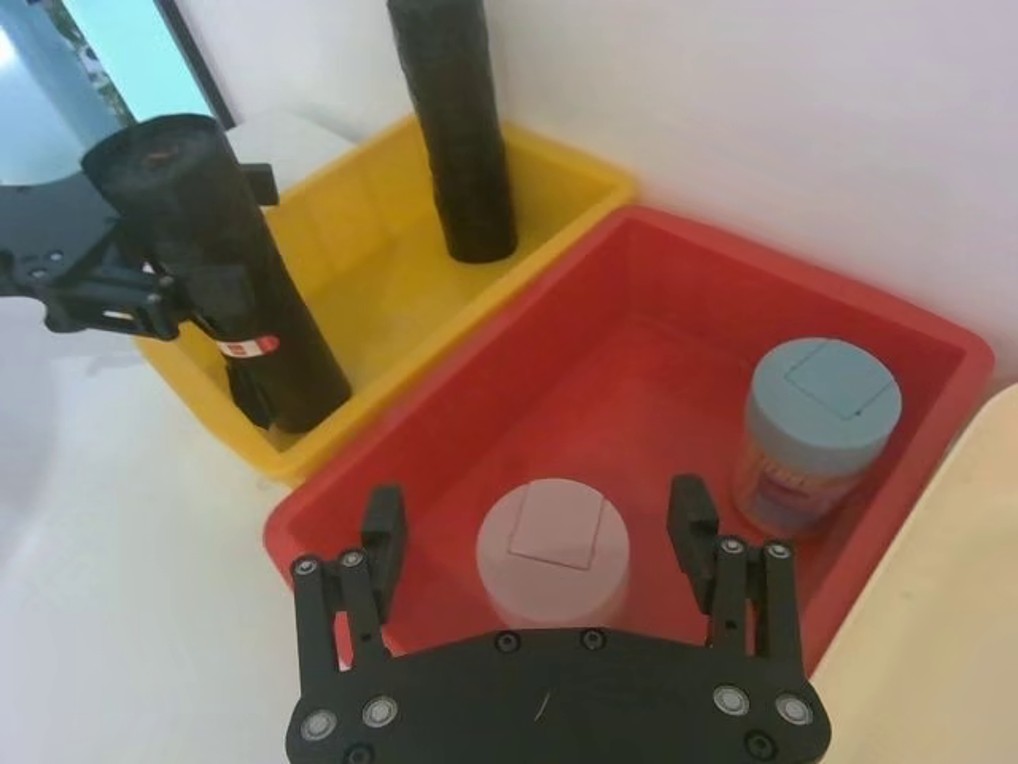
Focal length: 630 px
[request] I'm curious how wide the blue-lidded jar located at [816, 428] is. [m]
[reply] 0.046 m or so.
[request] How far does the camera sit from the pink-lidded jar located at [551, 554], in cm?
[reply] I'd estimate 19.7 cm.
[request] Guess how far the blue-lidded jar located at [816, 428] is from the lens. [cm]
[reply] About 21.1 cm.
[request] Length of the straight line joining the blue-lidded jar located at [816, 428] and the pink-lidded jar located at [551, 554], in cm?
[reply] roughly 10.0 cm
